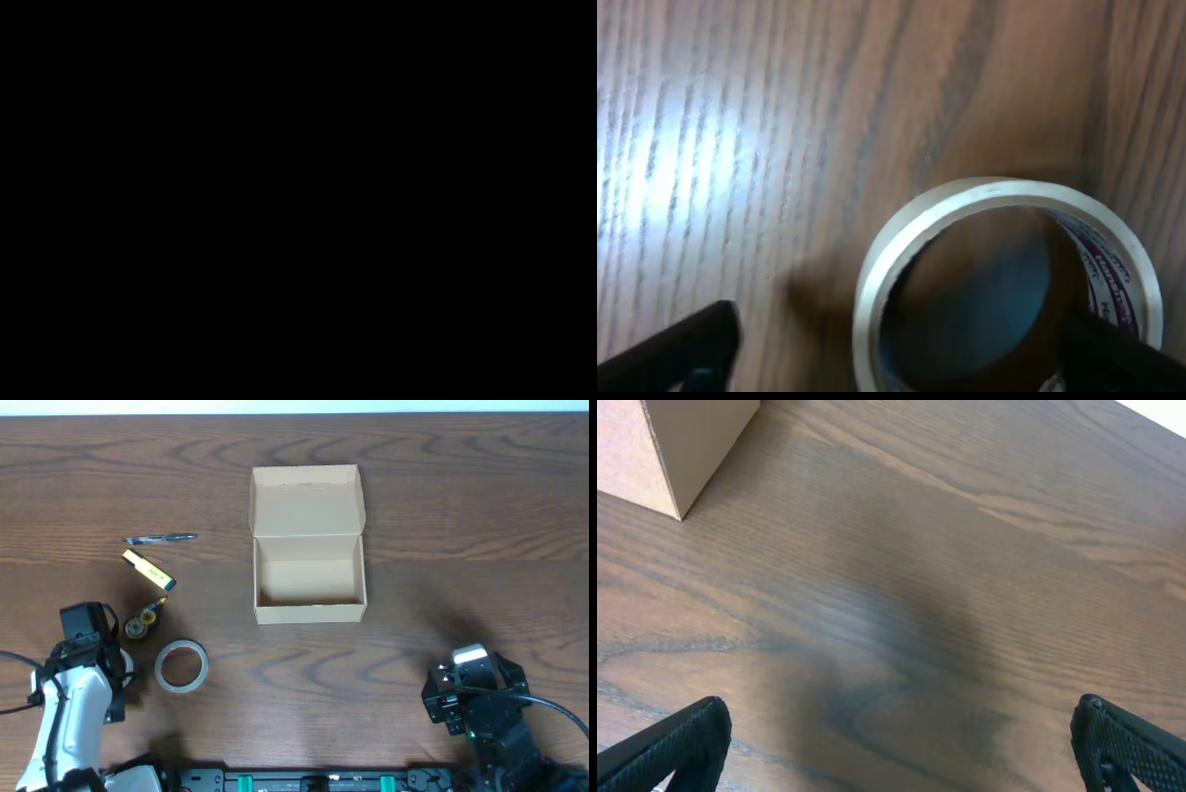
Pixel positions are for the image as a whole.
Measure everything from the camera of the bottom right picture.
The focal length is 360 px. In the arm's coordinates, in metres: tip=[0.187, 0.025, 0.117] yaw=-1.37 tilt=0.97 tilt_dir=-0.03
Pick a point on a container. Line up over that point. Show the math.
Container: at (650, 445)
Where the gripper would land: (824, 758)
Error right in the picture ≈ -0.115 m
Error up in the picture ≈ 0.139 m
Picture right, in the arm's axes = (cos(yaw), sin(yaw)) = (cos(-1.37), sin(-1.37)) = (0.199, -0.980)
Picture up, in the arm's axes = (-sin(yaw), cos(yaw)) = (0.980, 0.199)
Move = error right × picture right + error up × picture up = -0.115 × (0.199, -0.980) + 0.139 × (0.980, 0.199) = (0.113, 0.140) m
Goal = tip + move = (0.187, 0.025) + (0.113, 0.140) = (0.300, 0.165) m
Distance to move = √(0.113² + 0.140²) = 0.180 m
Lined up to begin with (within 0.02 m)? 0.180 ≥ 0.02, so no
